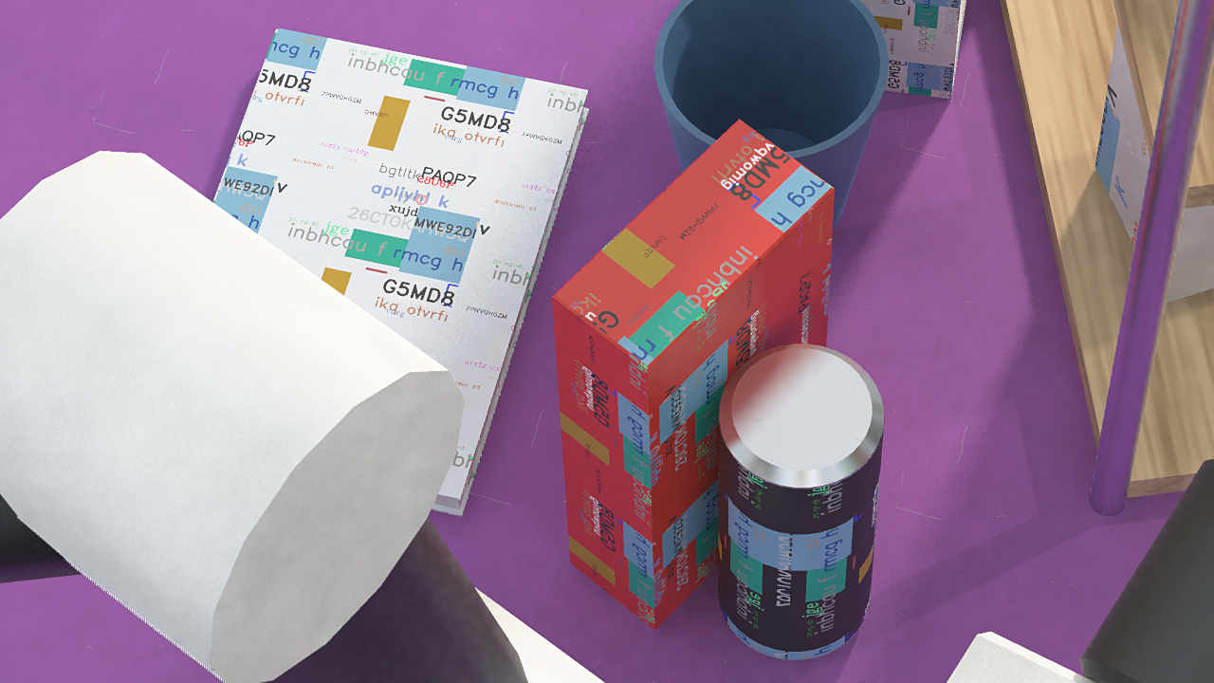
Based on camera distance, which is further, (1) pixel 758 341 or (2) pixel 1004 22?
(2) pixel 1004 22

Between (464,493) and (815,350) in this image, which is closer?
(815,350)

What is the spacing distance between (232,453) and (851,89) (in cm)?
59.9

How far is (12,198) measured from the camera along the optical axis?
4.686 ft

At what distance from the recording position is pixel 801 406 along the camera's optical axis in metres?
1.22

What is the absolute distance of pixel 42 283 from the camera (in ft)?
2.77

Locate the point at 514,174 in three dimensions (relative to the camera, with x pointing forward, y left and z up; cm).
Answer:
(141.3, 3.4, 6.2)

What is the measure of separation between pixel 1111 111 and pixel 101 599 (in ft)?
1.31

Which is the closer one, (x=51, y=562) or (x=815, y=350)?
(x=51, y=562)

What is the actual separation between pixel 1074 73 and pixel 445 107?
23.6 cm

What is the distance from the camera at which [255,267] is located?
0.86m

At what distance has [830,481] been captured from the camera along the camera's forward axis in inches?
47.69

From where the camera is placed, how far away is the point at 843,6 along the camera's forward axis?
136.5 centimetres

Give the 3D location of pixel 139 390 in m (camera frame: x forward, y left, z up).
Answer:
(0.834, 0.102, -0.011)

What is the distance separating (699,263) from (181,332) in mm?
376

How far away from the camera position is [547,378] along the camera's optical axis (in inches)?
54.47

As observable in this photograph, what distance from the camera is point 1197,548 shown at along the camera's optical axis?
84.8cm
